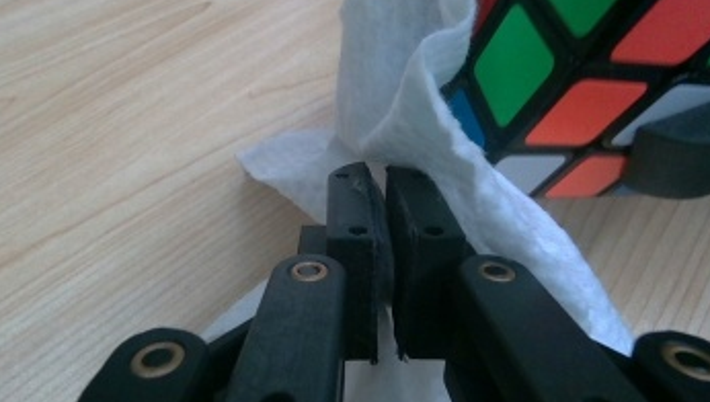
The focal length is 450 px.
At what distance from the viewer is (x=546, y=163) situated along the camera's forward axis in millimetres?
83

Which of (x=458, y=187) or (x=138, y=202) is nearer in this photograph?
(x=458, y=187)

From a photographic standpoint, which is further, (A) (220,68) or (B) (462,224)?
(A) (220,68)

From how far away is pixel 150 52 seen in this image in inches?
7.12

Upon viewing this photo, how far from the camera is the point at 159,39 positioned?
7.29 inches

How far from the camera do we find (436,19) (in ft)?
0.260

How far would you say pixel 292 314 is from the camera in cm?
6.2

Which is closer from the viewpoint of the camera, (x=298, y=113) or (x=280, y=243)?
(x=280, y=243)

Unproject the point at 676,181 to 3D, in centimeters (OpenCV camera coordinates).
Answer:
(5.9, -0.4, 8.4)

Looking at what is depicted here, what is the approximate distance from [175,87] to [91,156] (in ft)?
0.140

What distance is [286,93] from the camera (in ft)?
0.592

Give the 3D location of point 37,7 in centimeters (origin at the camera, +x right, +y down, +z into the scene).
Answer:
(-13.9, -8.5, 18.5)

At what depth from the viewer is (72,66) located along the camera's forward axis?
0.561 feet

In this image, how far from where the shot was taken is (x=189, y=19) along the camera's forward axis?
195 mm

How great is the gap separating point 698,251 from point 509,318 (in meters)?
0.154

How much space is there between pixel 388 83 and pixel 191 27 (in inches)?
5.42

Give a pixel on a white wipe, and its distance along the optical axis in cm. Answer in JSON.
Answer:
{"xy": [413, 95], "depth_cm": 7.8}
